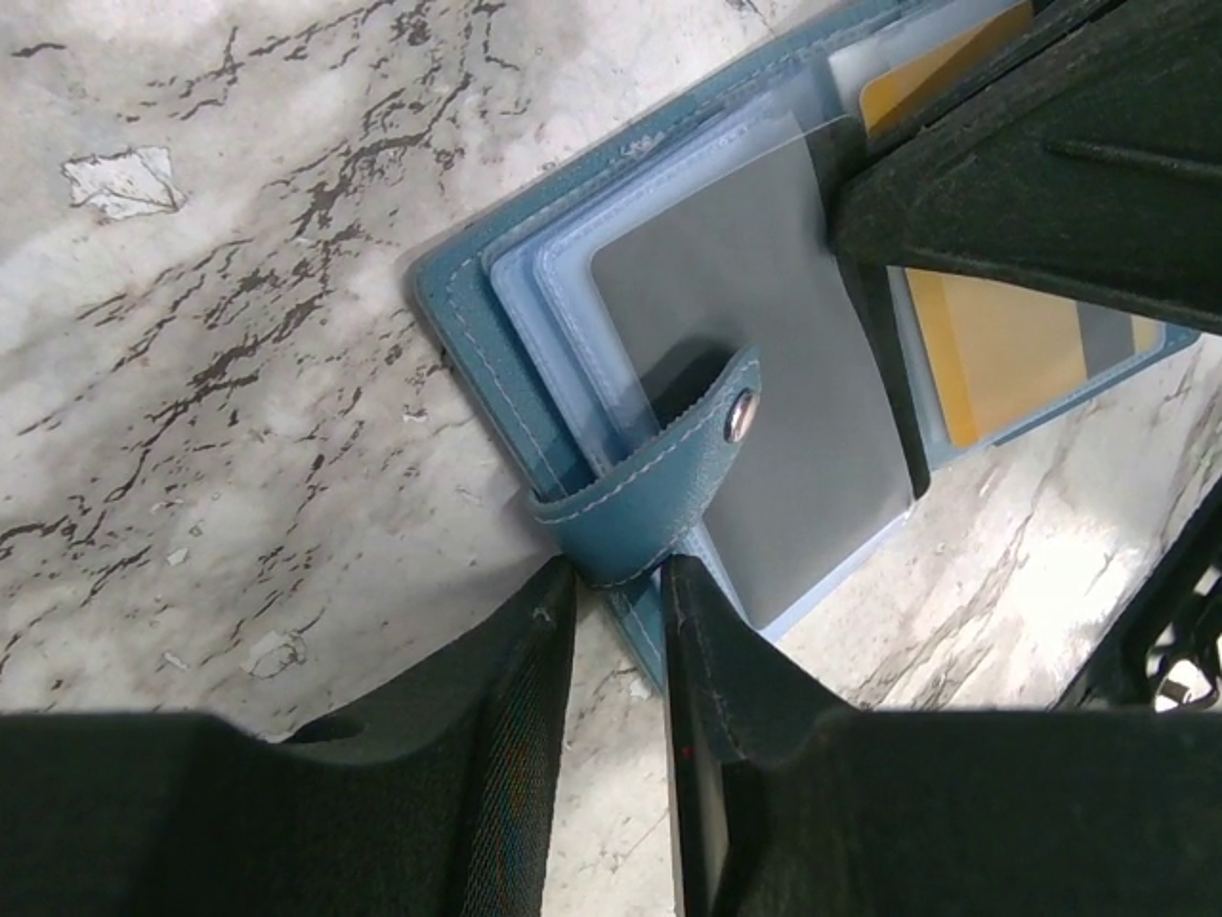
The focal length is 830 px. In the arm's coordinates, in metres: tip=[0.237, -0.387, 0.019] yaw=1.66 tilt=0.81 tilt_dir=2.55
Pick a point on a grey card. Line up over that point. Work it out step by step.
Grey card: pixel (718, 277)
Spot straight below the gripper: (616, 571)
Gap right in the picture ~ 0.017 m
Gap up in the picture ~ 0.052 m
Picture right, in the arm's axes = (cos(yaw), sin(yaw)) = (cos(1.66), sin(1.66)) = (-0.089, 0.996)
Picture up, in the arm's axes = (-sin(yaw), cos(yaw)) = (-0.996, -0.089)
Move = gap right * picture right + gap up * picture up = 0.017 * (-0.089, 0.996) + 0.052 * (-0.996, -0.089) = (-0.053, 0.012) m
Goal = tip + move = (0.237, -0.387) + (-0.053, 0.012) = (0.184, -0.375) m
Distance to move = sqrt((-0.053)**2 + 0.012**2) = 0.054 m
Already lined up (within 0.02 m)? 0.054 >= 0.02, so no
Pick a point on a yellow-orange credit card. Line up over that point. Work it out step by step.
Yellow-orange credit card: pixel (1016, 342)
Spot straight below the gripper: (616, 571)
Gap right in the picture ~ 0.089 m
Gap up in the picture ~ 0.037 m
Picture right, in the arm's axes = (cos(yaw), sin(yaw)) = (cos(1.66), sin(1.66)) = (-0.089, 0.996)
Picture up, in the arm's axes = (-sin(yaw), cos(yaw)) = (-0.996, -0.089)
Move = gap right * picture right + gap up * picture up = 0.089 * (-0.089, 0.996) + 0.037 * (-0.996, -0.089) = (-0.045, 0.085) m
Goal = tip + move = (0.237, -0.387) + (-0.045, 0.085) = (0.192, -0.302) m
Distance to move = sqrt((-0.045)**2 + 0.085**2) = 0.096 m
Already lined up (within 0.02 m)? 0.096 >= 0.02, so no
